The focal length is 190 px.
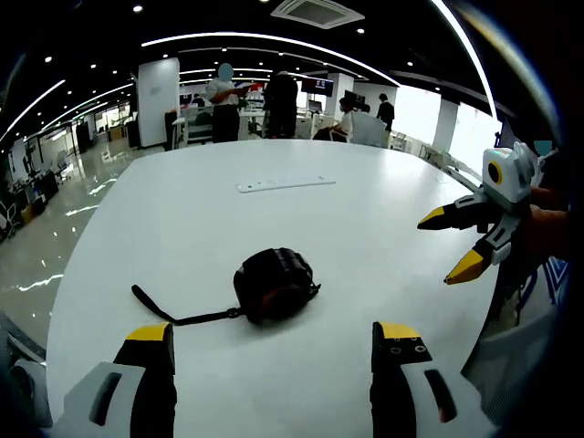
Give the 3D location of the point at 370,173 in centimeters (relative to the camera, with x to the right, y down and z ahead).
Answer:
(33.3, -21.6, 65.6)

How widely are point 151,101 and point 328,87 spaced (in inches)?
161.74

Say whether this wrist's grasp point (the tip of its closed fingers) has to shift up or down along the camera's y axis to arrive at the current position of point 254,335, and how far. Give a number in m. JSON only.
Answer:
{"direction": "down", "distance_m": 0.063}

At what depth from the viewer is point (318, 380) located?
6.35 inches

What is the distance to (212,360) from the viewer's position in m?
0.170

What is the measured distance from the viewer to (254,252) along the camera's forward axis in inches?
12.09

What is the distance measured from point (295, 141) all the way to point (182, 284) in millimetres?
887

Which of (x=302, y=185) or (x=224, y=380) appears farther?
(x=302, y=185)

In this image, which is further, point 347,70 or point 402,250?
point 347,70

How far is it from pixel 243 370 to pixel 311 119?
4137mm

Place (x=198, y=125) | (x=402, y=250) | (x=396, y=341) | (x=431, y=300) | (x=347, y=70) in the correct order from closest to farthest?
1. (x=396, y=341)
2. (x=431, y=300)
3. (x=402, y=250)
4. (x=198, y=125)
5. (x=347, y=70)

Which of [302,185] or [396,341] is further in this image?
[302,185]

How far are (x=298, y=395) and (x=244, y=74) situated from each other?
7177 millimetres

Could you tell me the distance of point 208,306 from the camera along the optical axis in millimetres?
225

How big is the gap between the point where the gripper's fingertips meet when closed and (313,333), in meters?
0.117

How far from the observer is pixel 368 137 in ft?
4.373

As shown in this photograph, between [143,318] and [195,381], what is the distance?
111mm

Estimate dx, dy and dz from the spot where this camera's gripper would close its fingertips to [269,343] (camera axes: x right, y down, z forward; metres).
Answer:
(-0.017, 0.070, 0.080)

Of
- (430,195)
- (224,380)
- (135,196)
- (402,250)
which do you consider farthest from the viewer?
(430,195)

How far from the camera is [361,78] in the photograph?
454.5cm

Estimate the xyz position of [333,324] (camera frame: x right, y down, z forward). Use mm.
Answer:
(65, 117, 217)

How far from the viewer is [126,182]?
497mm

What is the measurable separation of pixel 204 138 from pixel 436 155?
4.720 metres

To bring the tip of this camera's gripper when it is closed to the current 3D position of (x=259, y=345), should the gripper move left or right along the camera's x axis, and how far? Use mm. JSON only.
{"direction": "left", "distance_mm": 29}

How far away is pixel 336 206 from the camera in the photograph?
43.6cm

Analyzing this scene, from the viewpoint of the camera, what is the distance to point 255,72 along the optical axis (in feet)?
15.746

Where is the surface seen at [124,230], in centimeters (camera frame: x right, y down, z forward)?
(-34.0, -0.2, 31.8)
